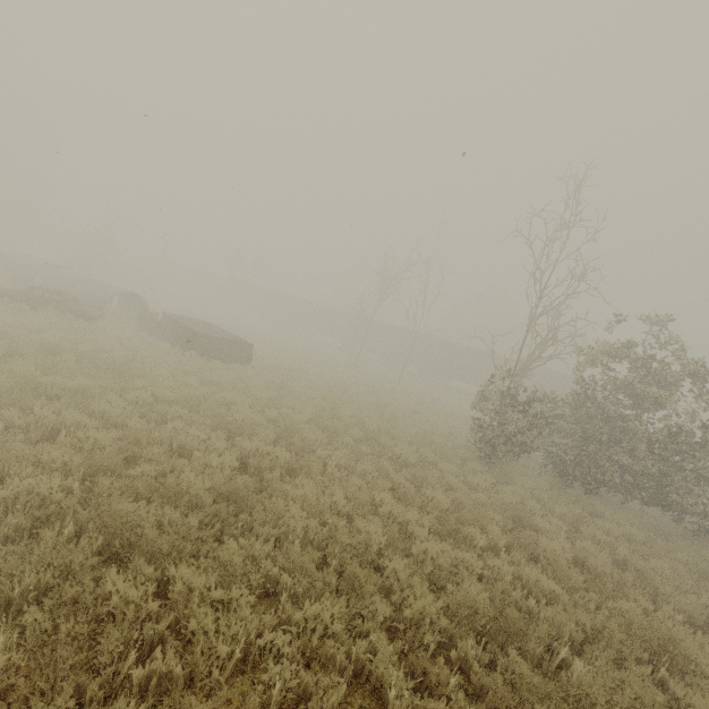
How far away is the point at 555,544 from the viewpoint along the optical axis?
834 cm

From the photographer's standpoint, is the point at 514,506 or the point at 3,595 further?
the point at 514,506

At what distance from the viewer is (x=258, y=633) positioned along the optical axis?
4.06 m

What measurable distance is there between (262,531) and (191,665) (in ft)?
7.40

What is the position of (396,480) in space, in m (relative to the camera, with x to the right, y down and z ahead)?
(1.05, 3.11, 8.94)

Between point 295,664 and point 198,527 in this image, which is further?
point 198,527

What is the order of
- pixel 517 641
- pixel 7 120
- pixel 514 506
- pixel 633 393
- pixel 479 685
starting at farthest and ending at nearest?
pixel 7 120 > pixel 633 393 > pixel 514 506 > pixel 517 641 > pixel 479 685

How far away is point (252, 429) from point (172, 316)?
482 inches

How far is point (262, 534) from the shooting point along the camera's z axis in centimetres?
578

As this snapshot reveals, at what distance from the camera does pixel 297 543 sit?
511 cm

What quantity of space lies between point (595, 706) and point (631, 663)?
153 cm

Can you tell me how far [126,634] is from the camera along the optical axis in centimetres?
358

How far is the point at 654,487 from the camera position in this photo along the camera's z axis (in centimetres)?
1194

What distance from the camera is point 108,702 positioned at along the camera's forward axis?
3.16 meters

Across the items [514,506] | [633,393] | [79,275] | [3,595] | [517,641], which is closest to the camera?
[3,595]

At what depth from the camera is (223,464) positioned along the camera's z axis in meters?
7.29

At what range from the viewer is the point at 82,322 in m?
15.7

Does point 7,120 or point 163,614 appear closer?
point 163,614

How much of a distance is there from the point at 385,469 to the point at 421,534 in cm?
324

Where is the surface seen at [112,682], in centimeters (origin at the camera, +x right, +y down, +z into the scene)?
(-215, 291, 326)

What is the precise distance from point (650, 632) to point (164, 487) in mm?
8072
